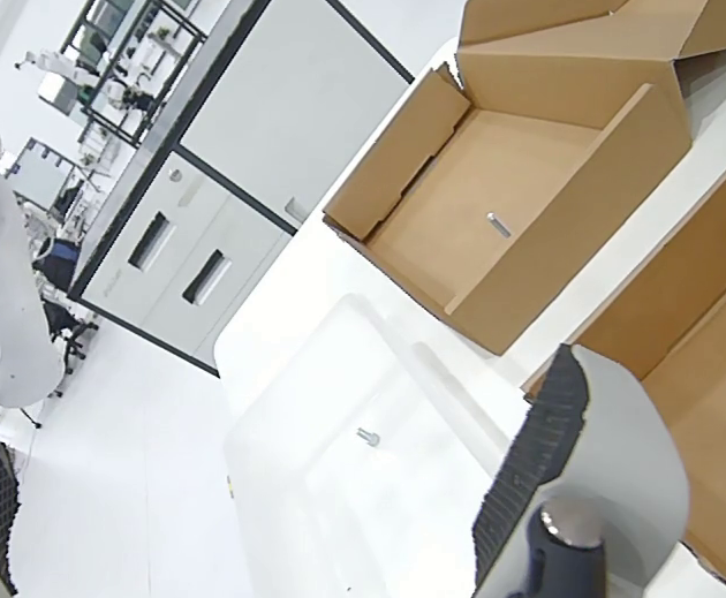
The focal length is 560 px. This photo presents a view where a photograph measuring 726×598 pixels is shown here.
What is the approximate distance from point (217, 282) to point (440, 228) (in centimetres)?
69.9

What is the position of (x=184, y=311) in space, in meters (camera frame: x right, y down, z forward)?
(-0.400, 0.029, 1.173)

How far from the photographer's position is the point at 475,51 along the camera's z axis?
25.10 inches

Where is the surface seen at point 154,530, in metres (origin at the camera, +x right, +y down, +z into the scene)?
(-0.895, 0.982, 2.146)

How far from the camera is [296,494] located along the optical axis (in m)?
0.528

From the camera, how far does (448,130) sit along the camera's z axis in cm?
70.0

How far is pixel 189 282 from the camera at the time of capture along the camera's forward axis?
1.156 meters

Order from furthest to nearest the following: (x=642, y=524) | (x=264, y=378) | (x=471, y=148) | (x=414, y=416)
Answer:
(x=264, y=378)
(x=471, y=148)
(x=414, y=416)
(x=642, y=524)

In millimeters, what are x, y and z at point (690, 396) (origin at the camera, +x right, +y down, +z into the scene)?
(190, 58, 340)

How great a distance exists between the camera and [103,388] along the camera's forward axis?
365.8 centimetres

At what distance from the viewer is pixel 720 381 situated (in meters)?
0.333

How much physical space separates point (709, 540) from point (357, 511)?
273mm

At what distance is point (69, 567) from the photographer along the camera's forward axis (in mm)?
2575

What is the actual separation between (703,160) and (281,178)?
2.752 ft

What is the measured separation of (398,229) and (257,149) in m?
0.543

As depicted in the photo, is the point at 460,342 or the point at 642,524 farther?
the point at 460,342

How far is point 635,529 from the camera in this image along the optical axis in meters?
0.078

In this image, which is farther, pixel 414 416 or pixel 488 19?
pixel 488 19

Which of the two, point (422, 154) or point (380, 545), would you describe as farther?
point (422, 154)

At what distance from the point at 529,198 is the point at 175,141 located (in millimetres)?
744

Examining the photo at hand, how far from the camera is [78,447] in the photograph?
3.441 meters

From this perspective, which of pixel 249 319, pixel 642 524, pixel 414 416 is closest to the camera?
pixel 642 524

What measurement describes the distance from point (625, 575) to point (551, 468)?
0.057 feet
